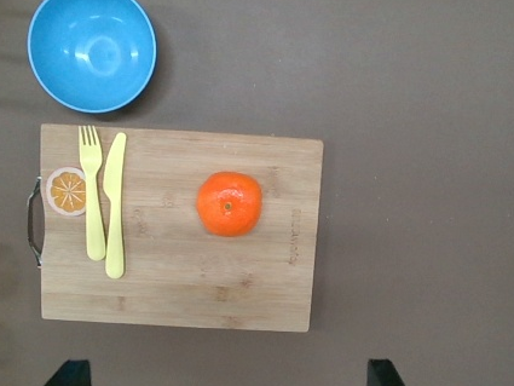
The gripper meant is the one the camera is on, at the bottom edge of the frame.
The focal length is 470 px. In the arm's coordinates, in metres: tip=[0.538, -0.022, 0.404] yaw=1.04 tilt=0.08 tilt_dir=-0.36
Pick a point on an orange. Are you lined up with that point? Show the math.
Orange: pixel (230, 194)
Where the gripper would land: (246, 196)
Gap right in the image ≈ -0.017 m
Gap up in the image ≈ 0.004 m
Image right, in the arm's axes = (cos(yaw), sin(yaw)) = (cos(1.04), sin(1.04)) = (0.506, 0.862)
Image up, in the arm's axes = (-sin(yaw), cos(yaw)) = (-0.862, 0.506)
Move = gap right * image right + gap up * image up = -0.017 * (0.506, 0.862) + 0.004 * (-0.862, 0.506) = (-0.012, -0.013) m
Goal = tip + move = (0.538, -0.022) + (-0.012, -0.013) = (0.526, -0.035) m
Distance to move = sqrt((-0.012)^2 + (-0.013)^2) = 0.018 m
Lined up (within 0.02 m)? 0.018 < 0.02, so yes
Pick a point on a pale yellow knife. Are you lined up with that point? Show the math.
Pale yellow knife: pixel (115, 162)
Where the gripper would land: (246, 196)
Gap right in the image ≈ -0.152 m
Gap up in the image ≈ 0.036 m
Image right, in the arm's axes = (cos(yaw), sin(yaw)) = (cos(1.04), sin(1.04)) = (0.506, 0.862)
Image up, in the arm's axes = (-sin(yaw), cos(yaw)) = (-0.862, 0.506)
Move = gap right * image right + gap up * image up = -0.152 * (0.506, 0.862) + 0.036 * (-0.862, 0.506) = (-0.108, -0.113) m
Goal = tip + move = (0.538, -0.022) + (-0.108, -0.113) = (0.430, -0.135) m
Distance to move = sqrt((-0.108)^2 + (-0.113)^2) = 0.156 m
Lined up (within 0.02 m)? 0.156 >= 0.02, so no
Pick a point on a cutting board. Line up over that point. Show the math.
Cutting board: pixel (190, 277)
Where the gripper would land: (246, 196)
Gap right in the image ≈ -0.071 m
Gap up in the image ≈ -0.106 m
Image right, in the arm's axes = (cos(yaw), sin(yaw)) = (cos(1.04), sin(1.04)) = (0.506, 0.862)
Image up, in the arm's axes = (-sin(yaw), cos(yaw)) = (-0.862, 0.506)
Move = gap right * image right + gap up * image up = -0.071 * (0.506, 0.862) + (-0.106) * (-0.862, 0.506) = (0.055, -0.115) m
Goal = tip + move = (0.538, -0.022) + (0.055, -0.115) = (0.593, -0.137) m
Distance to move = sqrt(0.055^2 + (-0.115)^2) = 0.127 m
Lined up before the move (within 0.02 m)? 0.127 >= 0.02, so no
